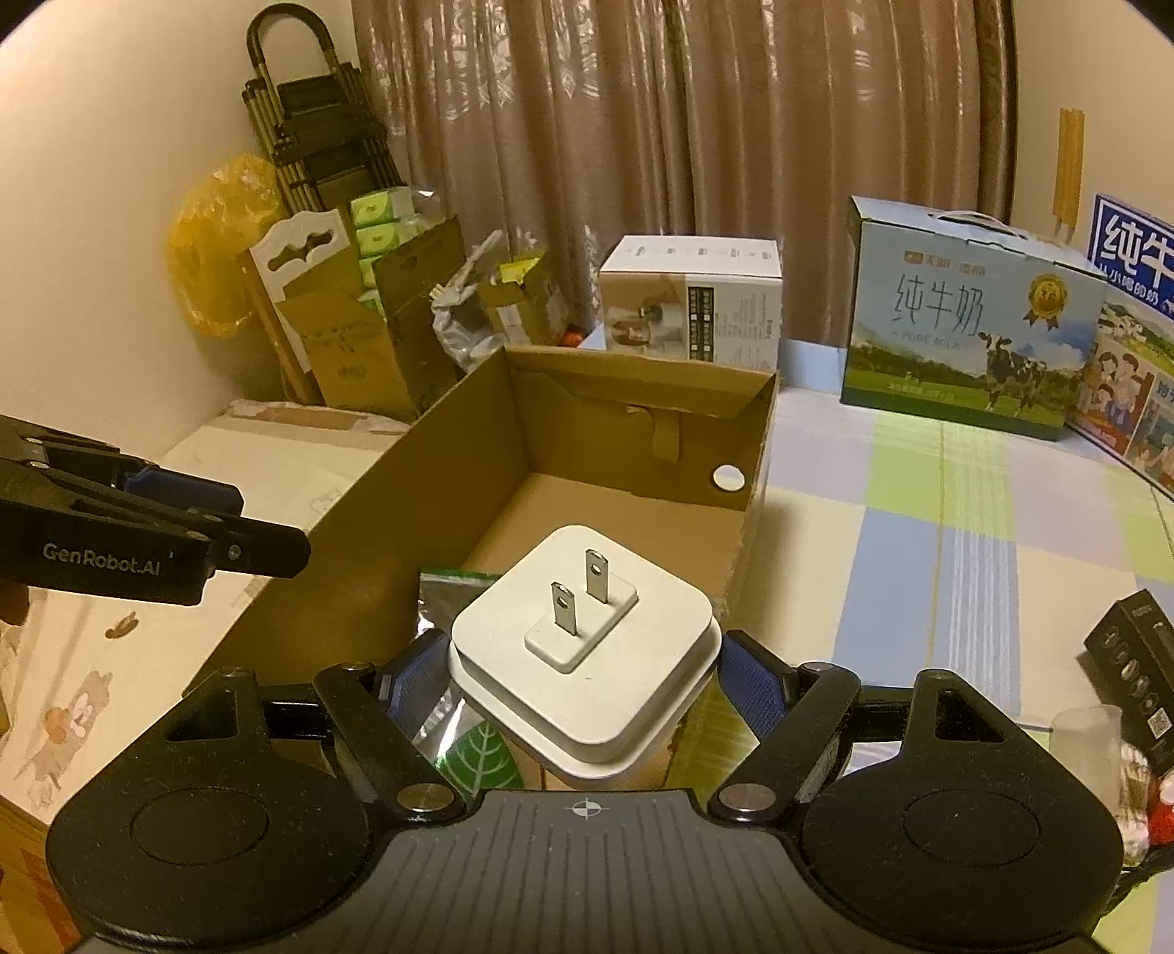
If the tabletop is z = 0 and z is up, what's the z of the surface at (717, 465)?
4.6 cm
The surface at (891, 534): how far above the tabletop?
0.0 cm
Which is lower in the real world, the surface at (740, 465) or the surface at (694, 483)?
the surface at (694, 483)
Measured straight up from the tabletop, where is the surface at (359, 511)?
11.7 cm
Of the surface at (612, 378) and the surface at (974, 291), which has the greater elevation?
the surface at (974, 291)
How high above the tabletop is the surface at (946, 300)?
13.6 cm
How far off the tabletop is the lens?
30.5 cm
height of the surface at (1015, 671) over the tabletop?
0.0 cm
